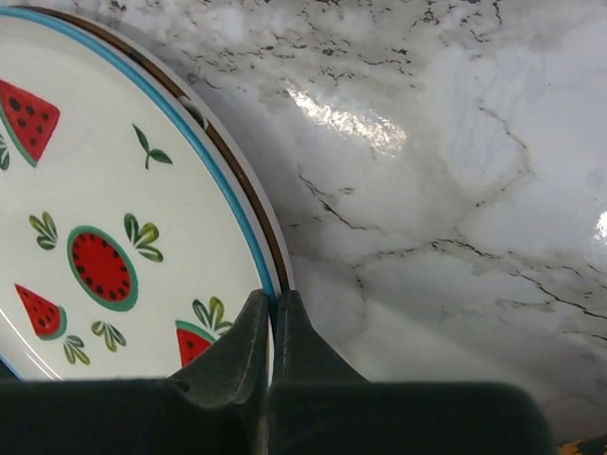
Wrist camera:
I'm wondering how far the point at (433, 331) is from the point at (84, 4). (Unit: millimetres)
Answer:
Around 172 millimetres.
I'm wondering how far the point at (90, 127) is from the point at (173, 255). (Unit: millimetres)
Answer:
Around 55 millimetres.
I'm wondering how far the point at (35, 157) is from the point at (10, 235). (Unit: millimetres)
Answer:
Around 54 millimetres.
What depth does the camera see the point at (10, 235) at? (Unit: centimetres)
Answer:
The point at (10, 235) sits about 21.6 centimetres away.
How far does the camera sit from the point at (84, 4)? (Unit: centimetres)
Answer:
16.4 centimetres, roughly.
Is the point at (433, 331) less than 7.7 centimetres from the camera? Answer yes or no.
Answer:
no
